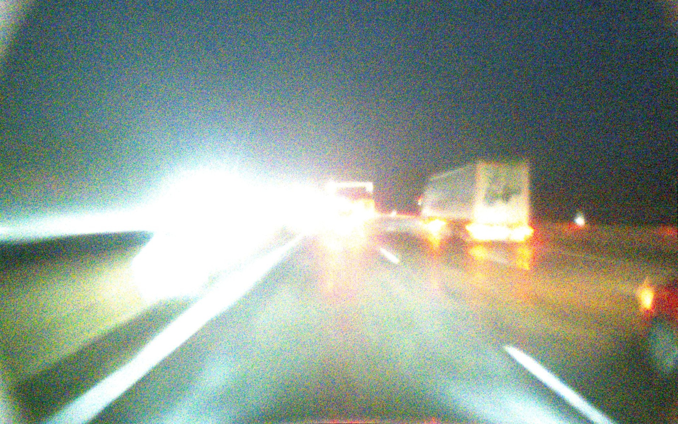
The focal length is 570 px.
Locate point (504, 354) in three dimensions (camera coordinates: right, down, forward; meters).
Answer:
(1.71, 1.49, 6.10)

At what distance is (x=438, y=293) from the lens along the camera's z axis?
1089 cm

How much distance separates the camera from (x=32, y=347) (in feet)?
17.7

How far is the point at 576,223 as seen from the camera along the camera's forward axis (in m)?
29.7

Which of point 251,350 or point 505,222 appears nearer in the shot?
point 251,350

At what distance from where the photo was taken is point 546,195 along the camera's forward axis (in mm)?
26408

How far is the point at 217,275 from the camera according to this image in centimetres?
1320

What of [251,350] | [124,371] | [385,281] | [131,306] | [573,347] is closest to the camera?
[124,371]

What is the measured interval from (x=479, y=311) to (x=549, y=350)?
2.54 m

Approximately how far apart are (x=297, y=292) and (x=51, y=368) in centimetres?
544

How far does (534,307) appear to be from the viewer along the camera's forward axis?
947cm

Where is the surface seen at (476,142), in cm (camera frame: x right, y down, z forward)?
(616, -293, 2649)

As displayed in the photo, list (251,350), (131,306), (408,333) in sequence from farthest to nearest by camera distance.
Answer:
(131,306), (408,333), (251,350)

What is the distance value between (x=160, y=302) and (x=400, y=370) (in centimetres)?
486

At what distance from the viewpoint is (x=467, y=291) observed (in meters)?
11.0

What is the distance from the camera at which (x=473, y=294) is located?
1077cm

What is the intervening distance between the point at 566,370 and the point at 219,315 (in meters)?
5.02

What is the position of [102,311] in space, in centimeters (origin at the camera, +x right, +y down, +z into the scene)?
(-301, 121, 707)

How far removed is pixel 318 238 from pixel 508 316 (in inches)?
887

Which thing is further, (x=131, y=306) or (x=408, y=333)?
(x=131, y=306)

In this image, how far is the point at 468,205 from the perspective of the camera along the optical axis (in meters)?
26.6

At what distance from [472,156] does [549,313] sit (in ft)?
60.6

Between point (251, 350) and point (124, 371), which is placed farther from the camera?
point (251, 350)
